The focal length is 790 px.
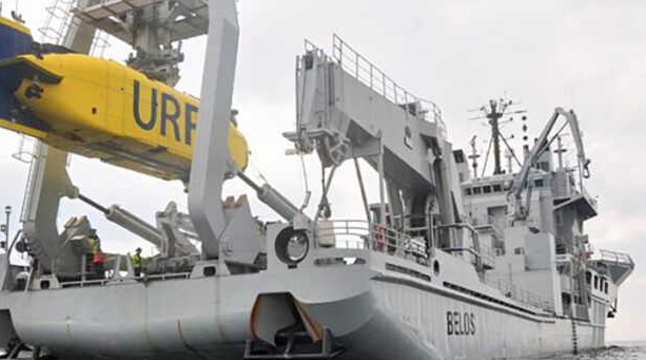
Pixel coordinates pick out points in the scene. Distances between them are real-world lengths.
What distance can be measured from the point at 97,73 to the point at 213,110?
8.50 feet

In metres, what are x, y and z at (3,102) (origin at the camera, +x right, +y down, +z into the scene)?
(-5.96, -1.44, 14.60)

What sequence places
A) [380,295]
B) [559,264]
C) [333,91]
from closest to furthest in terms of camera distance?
[380,295]
[333,91]
[559,264]

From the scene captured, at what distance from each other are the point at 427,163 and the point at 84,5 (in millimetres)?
8894

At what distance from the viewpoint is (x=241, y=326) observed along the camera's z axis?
1335 centimetres

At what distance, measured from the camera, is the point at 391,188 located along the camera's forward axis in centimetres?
1966

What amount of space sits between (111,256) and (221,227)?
4312 millimetres

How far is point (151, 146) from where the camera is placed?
1664 cm

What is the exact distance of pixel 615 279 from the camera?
4203cm

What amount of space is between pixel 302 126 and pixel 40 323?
6398mm

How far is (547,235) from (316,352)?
16367 mm

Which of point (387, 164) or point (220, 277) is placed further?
point (387, 164)

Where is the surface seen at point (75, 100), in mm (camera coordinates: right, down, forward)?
(-4707, -1503, 14879)

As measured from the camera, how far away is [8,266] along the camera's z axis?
16.1 metres

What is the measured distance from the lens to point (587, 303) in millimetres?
34318

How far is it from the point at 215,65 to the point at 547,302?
1775 cm

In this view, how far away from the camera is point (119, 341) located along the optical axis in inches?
569

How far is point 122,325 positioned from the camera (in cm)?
1435

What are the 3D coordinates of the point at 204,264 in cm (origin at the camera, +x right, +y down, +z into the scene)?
(-212, 151, 1414)

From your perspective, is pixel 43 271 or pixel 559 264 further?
pixel 559 264

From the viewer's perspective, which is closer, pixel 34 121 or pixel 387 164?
pixel 34 121

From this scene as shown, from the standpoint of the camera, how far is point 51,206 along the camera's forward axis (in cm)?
1702

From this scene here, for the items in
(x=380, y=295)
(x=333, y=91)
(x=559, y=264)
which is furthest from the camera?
(x=559, y=264)
